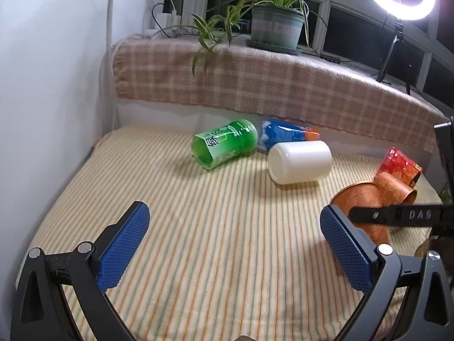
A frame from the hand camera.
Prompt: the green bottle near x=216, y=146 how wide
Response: 5.8 cm

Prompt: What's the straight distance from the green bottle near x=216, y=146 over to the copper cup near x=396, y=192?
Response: 33.7 cm

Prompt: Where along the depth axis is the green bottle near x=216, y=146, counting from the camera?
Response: 33.9 cm

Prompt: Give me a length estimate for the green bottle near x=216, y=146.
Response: 12.7 cm

